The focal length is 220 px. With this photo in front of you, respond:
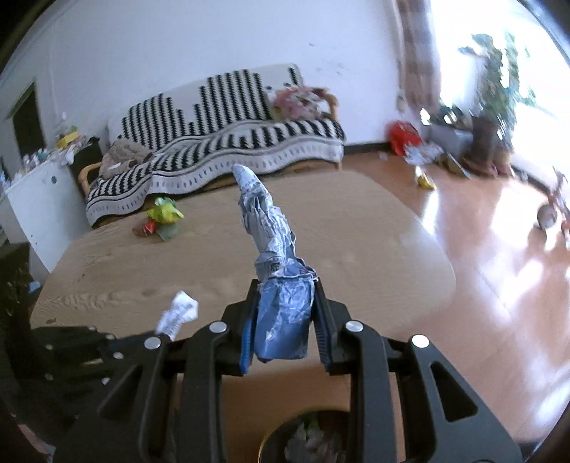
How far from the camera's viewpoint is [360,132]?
6.253 feet

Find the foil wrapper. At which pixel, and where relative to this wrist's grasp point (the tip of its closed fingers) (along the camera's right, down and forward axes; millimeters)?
(267, 228), offset (-12, -40, -5)

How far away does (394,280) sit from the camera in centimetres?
30.7

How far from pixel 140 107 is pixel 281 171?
1.297m

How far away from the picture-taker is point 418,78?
1.449m

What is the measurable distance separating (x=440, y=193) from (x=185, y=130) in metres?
1.934

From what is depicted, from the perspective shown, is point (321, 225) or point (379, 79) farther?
point (379, 79)

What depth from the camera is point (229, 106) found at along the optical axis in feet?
4.459

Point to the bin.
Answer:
[302,438]

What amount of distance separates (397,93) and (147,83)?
2350mm

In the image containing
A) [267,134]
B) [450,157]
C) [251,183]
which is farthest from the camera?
[450,157]

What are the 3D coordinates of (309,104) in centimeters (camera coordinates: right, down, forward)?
(13.6, -77.3, 114.3)

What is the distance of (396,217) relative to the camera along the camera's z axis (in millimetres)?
428

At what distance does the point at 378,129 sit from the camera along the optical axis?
6.293ft

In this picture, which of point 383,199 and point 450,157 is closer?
point 383,199

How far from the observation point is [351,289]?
309mm

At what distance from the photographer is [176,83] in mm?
1276

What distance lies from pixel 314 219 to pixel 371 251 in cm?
14.8

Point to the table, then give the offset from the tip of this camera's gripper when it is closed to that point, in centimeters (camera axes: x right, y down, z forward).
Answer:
(356, 228), offset (13.9, -4.8, 29.3)

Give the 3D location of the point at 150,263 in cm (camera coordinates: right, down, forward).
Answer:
(-30.5, 6.7, 41.9)
